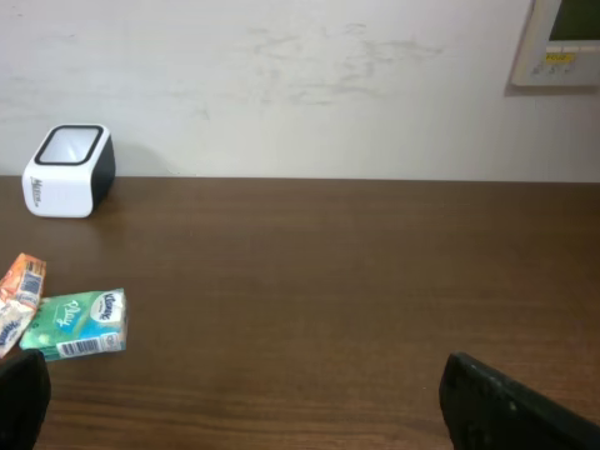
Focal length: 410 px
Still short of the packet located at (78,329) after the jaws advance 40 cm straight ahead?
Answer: No
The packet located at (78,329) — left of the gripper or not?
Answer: Yes
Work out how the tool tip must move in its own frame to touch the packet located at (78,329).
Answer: Left by 12.8 cm / down by 13.2 cm / forward by 17.7 cm
